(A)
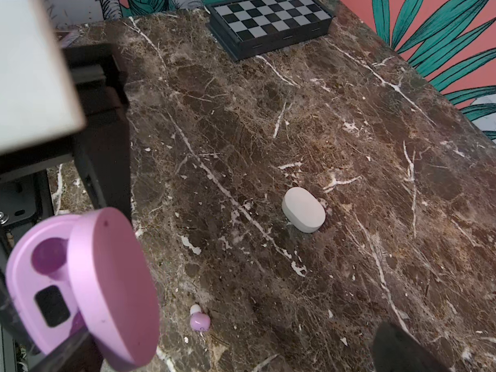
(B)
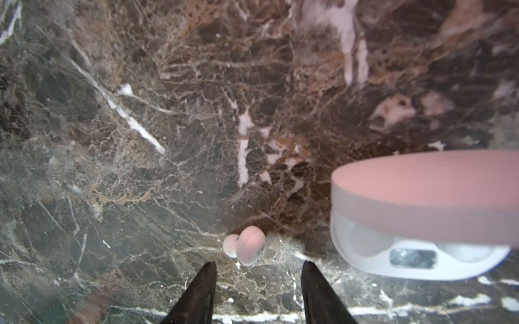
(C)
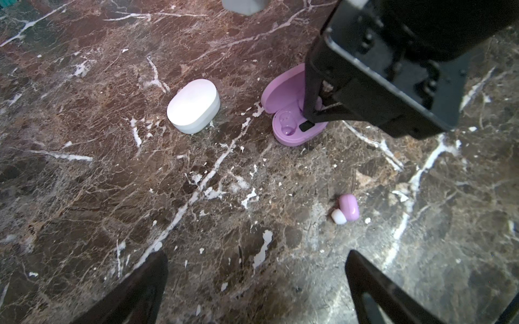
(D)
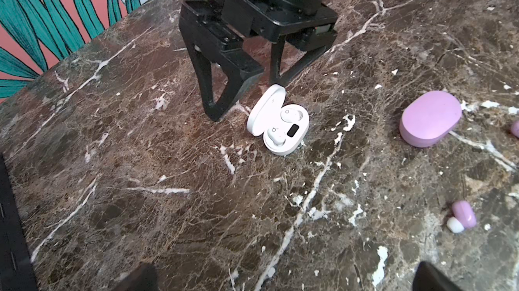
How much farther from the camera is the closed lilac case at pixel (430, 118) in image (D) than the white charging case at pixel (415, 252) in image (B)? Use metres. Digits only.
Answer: 0.181
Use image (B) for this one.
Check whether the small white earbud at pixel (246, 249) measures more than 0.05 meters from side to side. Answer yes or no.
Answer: No
